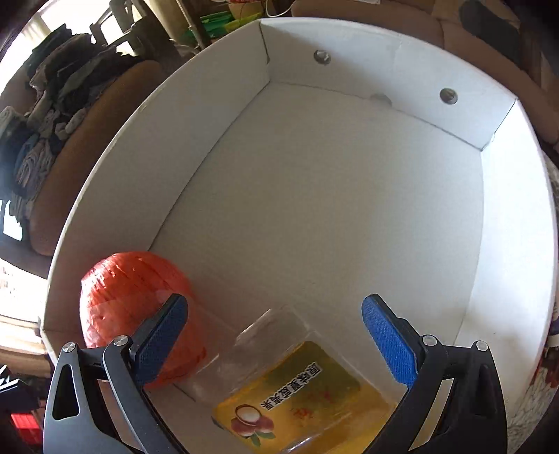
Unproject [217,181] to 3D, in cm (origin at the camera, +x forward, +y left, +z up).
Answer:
(20.5, 5.7, 5.0)

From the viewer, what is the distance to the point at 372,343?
5.39 inches

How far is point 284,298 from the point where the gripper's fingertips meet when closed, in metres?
0.036

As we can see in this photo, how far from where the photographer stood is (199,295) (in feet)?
0.567

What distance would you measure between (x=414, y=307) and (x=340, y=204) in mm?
108

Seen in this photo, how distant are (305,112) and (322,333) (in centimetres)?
22.4

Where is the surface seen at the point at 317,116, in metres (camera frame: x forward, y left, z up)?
(0.212, -0.048, 0.129)

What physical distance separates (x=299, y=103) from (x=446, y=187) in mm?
190

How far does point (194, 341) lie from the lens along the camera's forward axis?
114 millimetres

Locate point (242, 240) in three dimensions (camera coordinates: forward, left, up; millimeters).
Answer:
(182, 28, -8)

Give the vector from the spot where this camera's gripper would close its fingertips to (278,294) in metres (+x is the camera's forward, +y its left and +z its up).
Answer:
(0.034, -0.002, -0.012)

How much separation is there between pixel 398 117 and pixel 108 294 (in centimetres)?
30.8

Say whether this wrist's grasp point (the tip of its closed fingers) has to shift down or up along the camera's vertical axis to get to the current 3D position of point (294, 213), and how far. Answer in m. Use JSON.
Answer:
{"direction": "up", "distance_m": 0.051}

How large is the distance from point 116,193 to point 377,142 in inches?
9.45

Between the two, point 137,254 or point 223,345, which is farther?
point 223,345

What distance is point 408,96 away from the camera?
16.9 centimetres

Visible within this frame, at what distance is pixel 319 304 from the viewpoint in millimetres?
155

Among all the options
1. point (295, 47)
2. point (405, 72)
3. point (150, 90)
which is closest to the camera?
point (405, 72)

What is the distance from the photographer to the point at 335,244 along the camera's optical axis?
16.7cm

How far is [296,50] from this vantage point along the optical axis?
7.29 inches

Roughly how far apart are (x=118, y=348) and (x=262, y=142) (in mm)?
213

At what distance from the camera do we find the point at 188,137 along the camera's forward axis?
0.558 ft

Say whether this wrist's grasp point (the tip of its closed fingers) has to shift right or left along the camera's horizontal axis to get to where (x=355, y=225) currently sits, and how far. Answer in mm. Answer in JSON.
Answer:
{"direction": "right", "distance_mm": 65}

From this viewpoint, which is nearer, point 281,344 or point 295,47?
point 281,344

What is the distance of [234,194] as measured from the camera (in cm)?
19.8

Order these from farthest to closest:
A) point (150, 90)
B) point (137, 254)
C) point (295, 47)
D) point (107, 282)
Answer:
point (150, 90) → point (295, 47) → point (137, 254) → point (107, 282)

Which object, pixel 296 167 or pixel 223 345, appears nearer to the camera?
pixel 223 345
